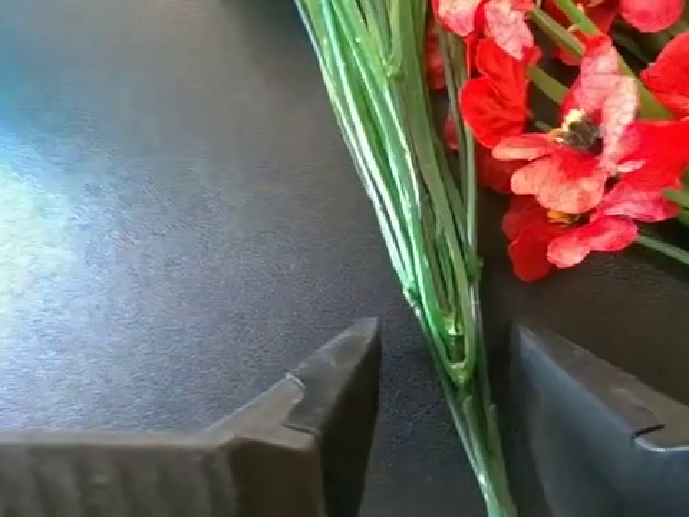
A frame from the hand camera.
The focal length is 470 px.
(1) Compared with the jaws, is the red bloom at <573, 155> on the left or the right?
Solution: Right.
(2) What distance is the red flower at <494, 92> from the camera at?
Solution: 9.4 centimetres.
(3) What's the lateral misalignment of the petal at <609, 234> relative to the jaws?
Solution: 2.8 centimetres to the right.
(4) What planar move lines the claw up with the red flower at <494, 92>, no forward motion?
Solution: 0.7 centimetres to the right and 5.6 centimetres up.
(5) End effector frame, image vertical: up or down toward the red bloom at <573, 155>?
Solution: Up.
